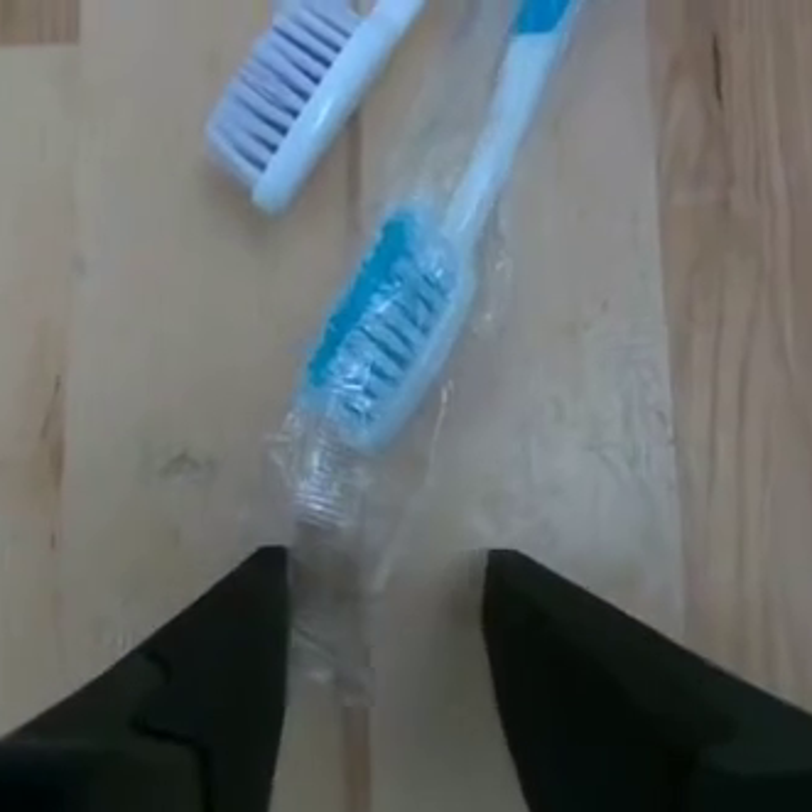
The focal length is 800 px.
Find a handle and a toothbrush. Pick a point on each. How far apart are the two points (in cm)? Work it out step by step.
Handle: pixel (467, 224), depth ≈ 11.6 cm
Toothbrush: pixel (315, 65), depth ≈ 11.1 cm
Difference across the image ≈ 3.1 cm
Depth difference = 11.6 − 11.1 = 0.5 cm
Total distance = √(difference across the image² + depth difference²) = √(3.1² + 0.5²) = 3.1 cm
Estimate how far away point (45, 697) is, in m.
0.111
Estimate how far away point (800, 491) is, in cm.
10.9
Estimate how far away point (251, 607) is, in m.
0.085
